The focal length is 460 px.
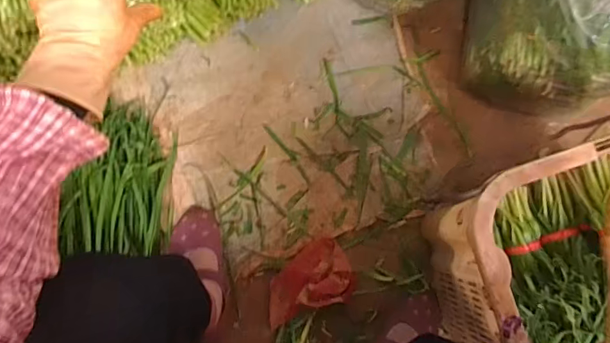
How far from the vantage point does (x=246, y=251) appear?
2.811 feet

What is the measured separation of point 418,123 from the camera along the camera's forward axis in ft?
2.965

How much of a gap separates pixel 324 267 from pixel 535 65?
19.38 inches

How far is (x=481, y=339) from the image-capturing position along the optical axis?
2.195 feet

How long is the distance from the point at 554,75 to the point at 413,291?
0.437 meters

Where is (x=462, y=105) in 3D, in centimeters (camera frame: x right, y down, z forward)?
(32.2, -13.5, 93.7)

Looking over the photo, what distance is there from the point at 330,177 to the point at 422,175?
0.181 m

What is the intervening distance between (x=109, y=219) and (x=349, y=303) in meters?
0.444

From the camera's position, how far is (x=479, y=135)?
0.943 meters

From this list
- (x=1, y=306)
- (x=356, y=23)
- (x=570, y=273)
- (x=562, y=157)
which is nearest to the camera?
(x=1, y=306)

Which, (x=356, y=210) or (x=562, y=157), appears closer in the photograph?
(x=562, y=157)

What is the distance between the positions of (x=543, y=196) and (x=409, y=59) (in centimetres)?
36.6

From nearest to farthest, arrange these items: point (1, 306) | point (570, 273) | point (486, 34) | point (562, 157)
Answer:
point (1, 306) < point (562, 157) < point (570, 273) < point (486, 34)

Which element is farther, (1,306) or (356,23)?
(356,23)

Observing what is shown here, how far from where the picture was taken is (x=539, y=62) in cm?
73.6

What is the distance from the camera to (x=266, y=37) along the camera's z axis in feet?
3.004

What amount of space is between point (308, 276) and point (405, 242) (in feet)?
0.645

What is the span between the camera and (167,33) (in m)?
0.856

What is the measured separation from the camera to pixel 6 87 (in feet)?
1.165

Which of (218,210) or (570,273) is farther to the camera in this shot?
(218,210)

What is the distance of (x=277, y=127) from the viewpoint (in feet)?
2.935

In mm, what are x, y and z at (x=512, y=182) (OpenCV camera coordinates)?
(249, 13, 552)

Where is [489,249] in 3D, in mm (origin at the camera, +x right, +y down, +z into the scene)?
(215, 91, 537)
